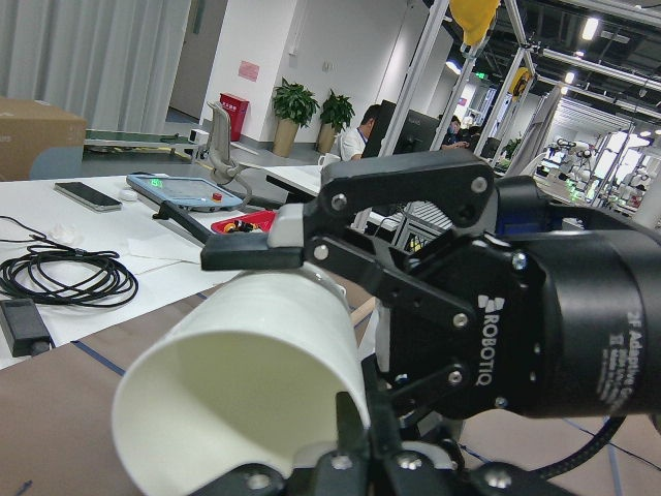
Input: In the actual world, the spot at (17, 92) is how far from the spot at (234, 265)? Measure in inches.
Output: 153.4 in
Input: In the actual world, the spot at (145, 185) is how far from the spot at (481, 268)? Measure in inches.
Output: 52.7 in
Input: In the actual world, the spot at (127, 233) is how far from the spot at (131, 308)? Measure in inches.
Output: 12.6 in
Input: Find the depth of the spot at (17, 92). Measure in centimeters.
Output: 325.4 cm
